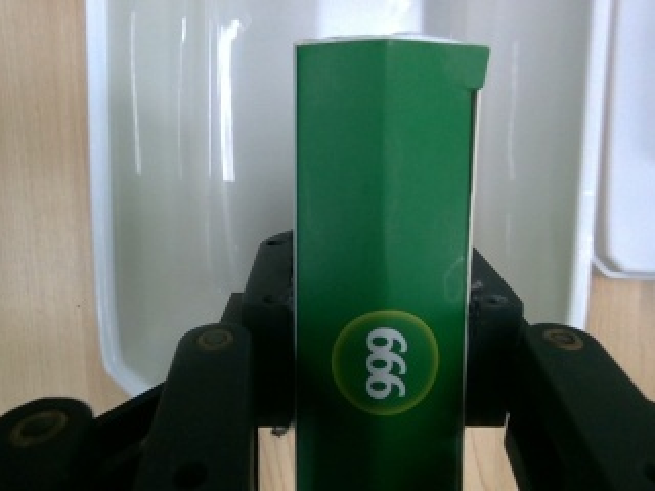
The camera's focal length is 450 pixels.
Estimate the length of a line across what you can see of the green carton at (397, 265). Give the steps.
Real span ≈ 2.9 cm
Edges: (295, 264), (467, 266)
Apparent span = √((467 - 295)² + (266 - 264)²) = 172 px
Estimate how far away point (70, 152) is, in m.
0.27
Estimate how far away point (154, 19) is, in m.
0.26
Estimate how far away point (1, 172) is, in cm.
27.1
